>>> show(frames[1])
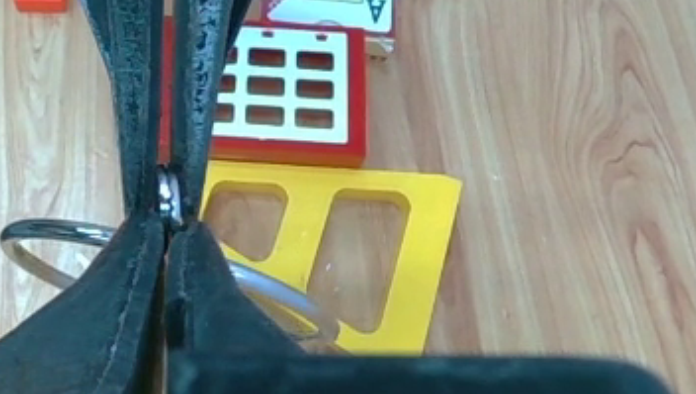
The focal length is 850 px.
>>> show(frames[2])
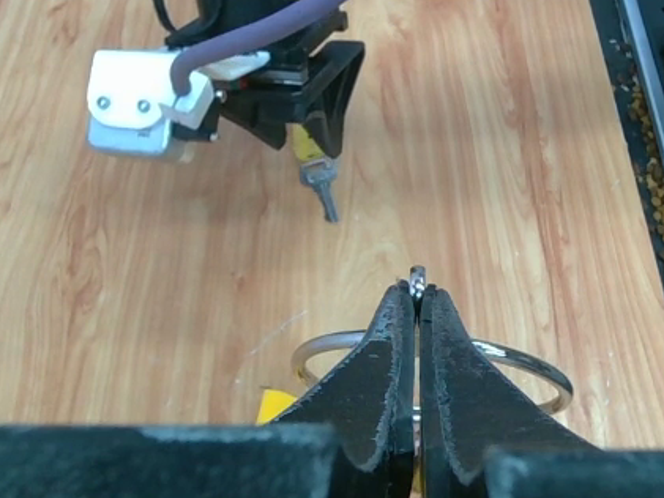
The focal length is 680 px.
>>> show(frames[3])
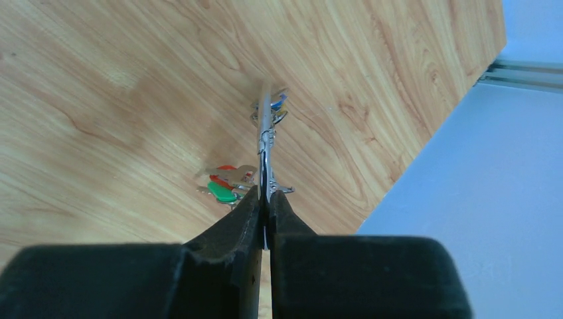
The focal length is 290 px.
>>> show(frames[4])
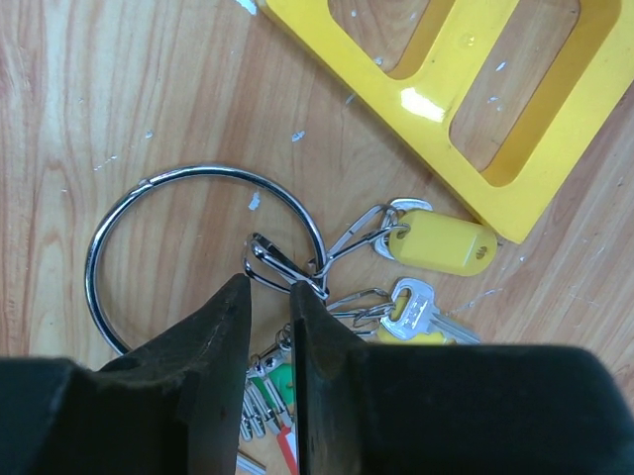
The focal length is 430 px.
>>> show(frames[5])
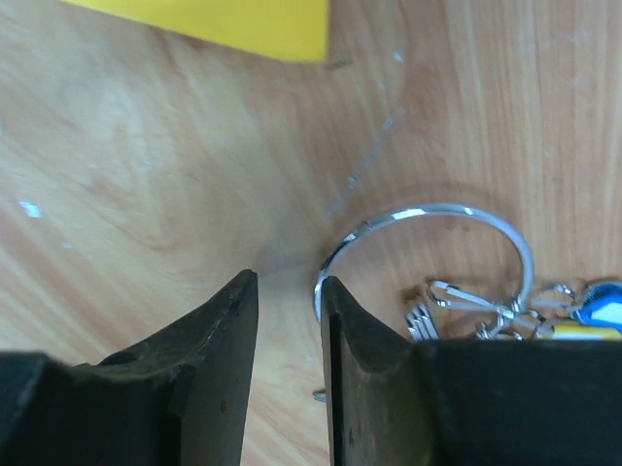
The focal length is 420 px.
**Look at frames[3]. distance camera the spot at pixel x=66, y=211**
21.6 cm.

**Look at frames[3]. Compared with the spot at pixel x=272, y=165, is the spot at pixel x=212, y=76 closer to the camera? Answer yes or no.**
Yes.

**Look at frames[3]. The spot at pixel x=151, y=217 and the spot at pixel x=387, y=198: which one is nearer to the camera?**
The spot at pixel x=151, y=217.

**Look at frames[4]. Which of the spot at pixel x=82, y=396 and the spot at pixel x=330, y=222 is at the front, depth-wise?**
The spot at pixel x=82, y=396.

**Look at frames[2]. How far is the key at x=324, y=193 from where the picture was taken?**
44.9 cm.

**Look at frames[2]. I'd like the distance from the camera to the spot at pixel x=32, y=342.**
44.9 cm.

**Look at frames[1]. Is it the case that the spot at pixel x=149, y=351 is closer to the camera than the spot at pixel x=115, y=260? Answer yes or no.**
Yes.

